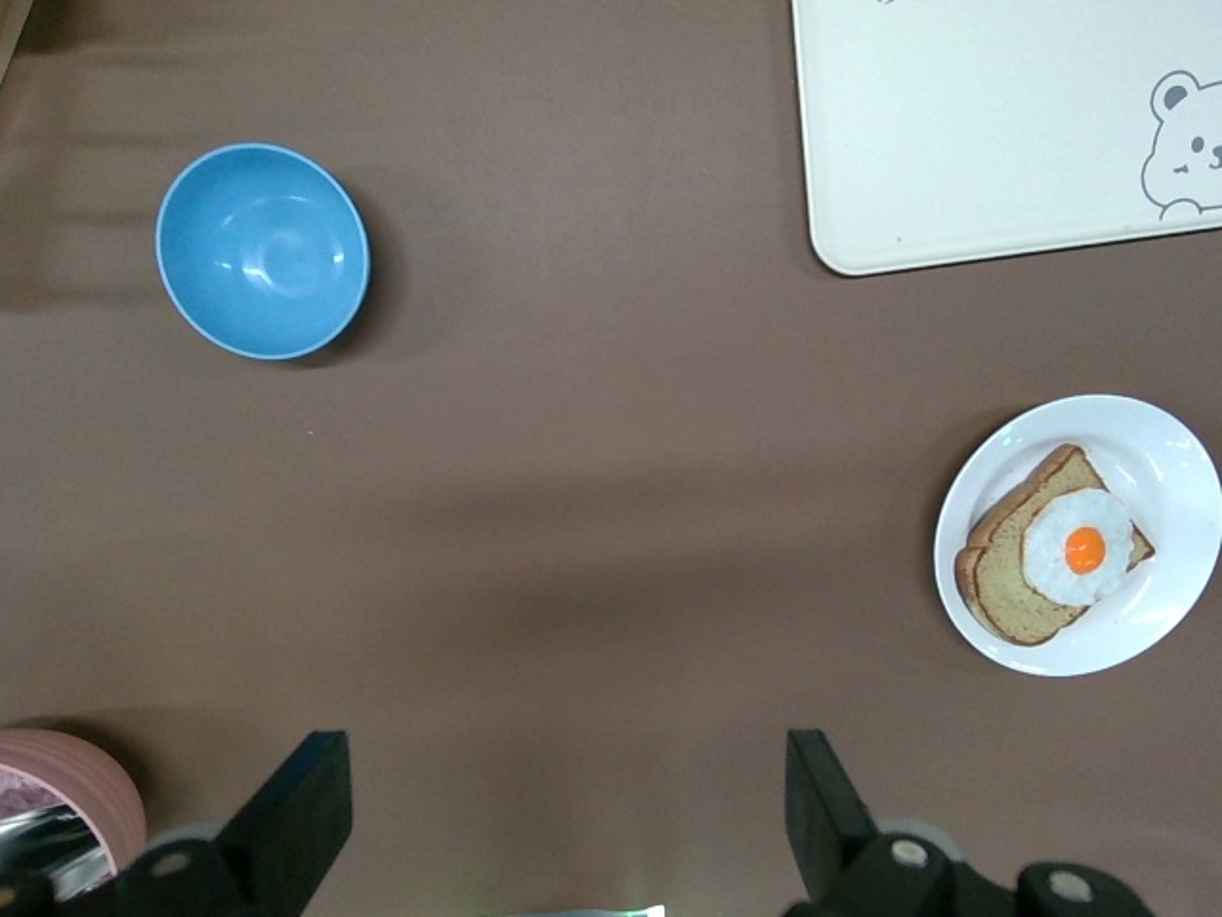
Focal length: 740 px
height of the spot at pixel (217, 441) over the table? 0.0cm.
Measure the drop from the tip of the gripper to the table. 40.2cm.
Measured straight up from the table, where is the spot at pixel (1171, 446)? 2.4cm.
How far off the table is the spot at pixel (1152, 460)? 1.8cm.
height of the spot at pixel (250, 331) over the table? 3.0cm.
